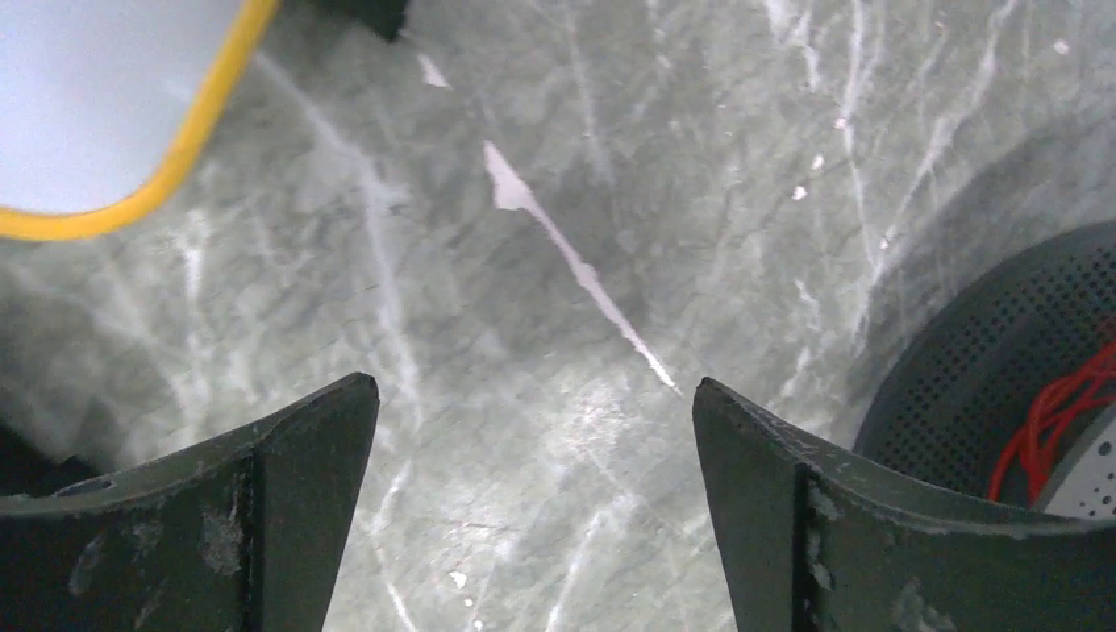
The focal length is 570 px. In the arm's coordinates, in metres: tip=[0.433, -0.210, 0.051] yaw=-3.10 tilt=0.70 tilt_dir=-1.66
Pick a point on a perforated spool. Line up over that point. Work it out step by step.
Perforated spool: at (1028, 323)
Spot straight below the gripper: (526, 353)
Error right in the image ≈ 0.176 m
Error up in the image ≈ 0.009 m
Image right, in the arm's axes = (cos(yaw), sin(yaw)) = (cos(-3.10), sin(-3.10)) = (-0.999, -0.042)
Image up, in the arm's axes = (-sin(yaw), cos(yaw)) = (0.042, -0.999)
Move = error right × image right + error up × image up = 0.176 × (-0.999, -0.042) + 0.009 × (0.042, -0.999) = (-0.175, -0.016) m
Goal = tip + move = (0.433, -0.210) + (-0.175, -0.016) = (0.258, -0.226) m
Distance to move = √((-0.175)² + (-0.016)²) = 0.176 m
Lined up to begin with (within 0.02 m)? 0.176 ≥ 0.02, so no
